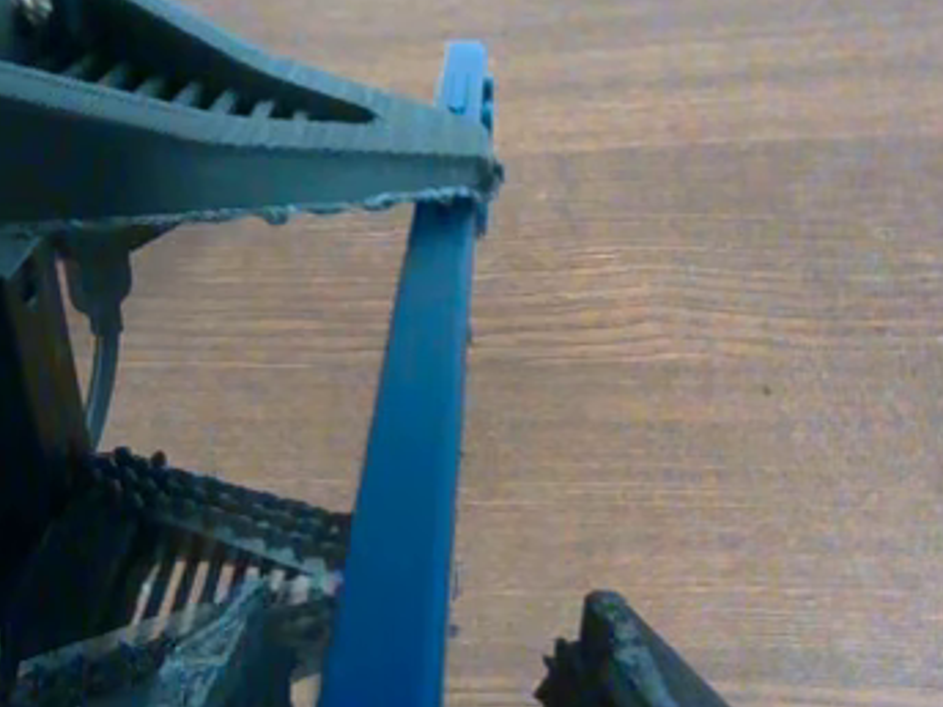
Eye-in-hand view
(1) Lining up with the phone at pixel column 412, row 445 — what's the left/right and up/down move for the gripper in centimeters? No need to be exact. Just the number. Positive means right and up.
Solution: +0, +2
